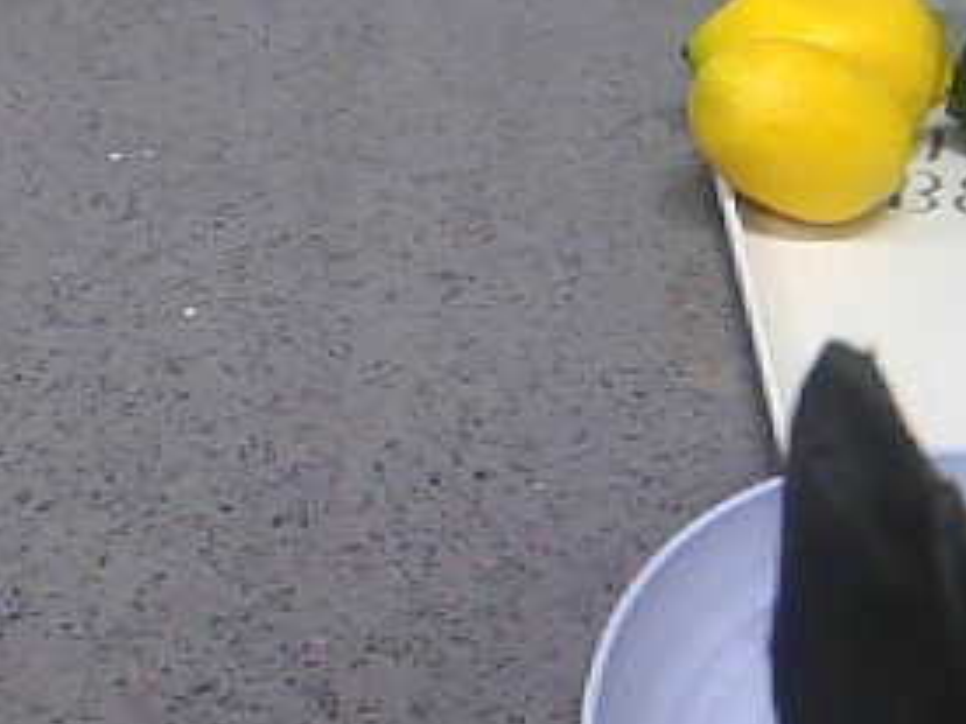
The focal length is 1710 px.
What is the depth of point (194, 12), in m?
0.724
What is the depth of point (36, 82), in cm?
65.6
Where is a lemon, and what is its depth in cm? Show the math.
Location: (799, 127)
Endpoints: (694, 76), (900, 179)
Size in the image = √((900 − 694)² + (179 − 76)²) = 230 px
Actual size ≈ 7.4 cm
Distance = focal length × actual size / size in the image = 1710 × 7.4 / 230 = 55.0 cm
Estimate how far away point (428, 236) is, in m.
0.565
